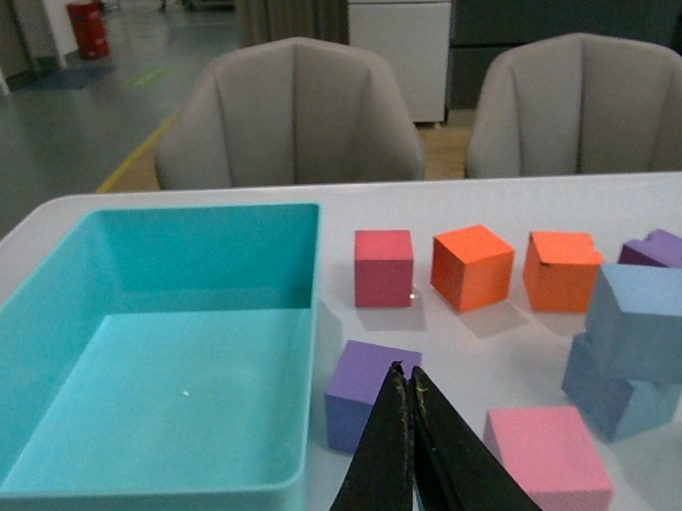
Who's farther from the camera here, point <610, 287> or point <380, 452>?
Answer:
Point <610, 287>
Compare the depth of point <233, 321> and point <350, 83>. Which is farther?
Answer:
Point <350, 83>
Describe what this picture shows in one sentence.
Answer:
A black gripper reaches over a white table holding an empty teal bin and several colored blocks, with two padded chairs behind it.
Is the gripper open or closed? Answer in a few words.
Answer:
It looks closed.
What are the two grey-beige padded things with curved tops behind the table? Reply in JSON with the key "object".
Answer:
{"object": "chairs"}
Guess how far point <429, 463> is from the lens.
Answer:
0.076 m
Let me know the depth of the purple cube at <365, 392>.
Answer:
0.361 m
